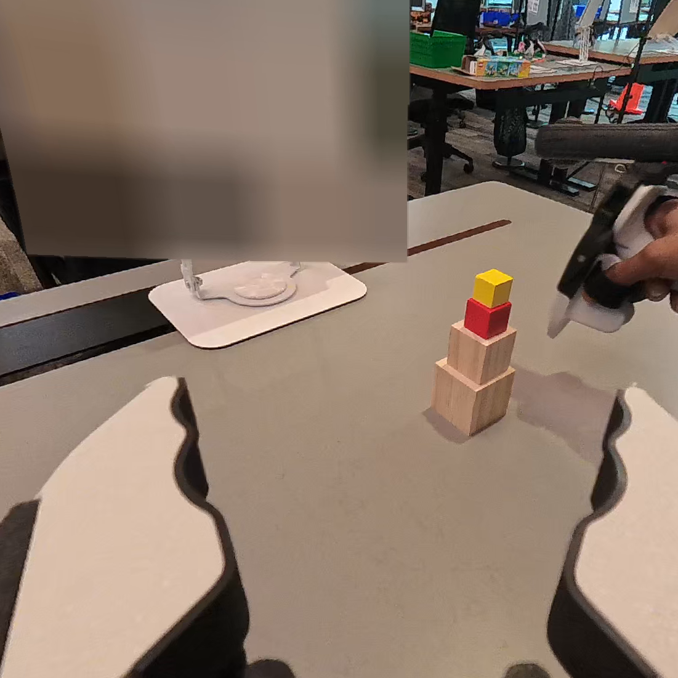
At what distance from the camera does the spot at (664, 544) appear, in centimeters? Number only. 6.7
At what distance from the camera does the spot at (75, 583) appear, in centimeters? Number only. 7.0
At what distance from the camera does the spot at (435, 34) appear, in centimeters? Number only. 258.6
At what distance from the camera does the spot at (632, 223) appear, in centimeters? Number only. 36.1
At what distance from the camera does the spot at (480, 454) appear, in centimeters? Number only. 39.6
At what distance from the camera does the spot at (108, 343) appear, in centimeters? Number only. 56.1
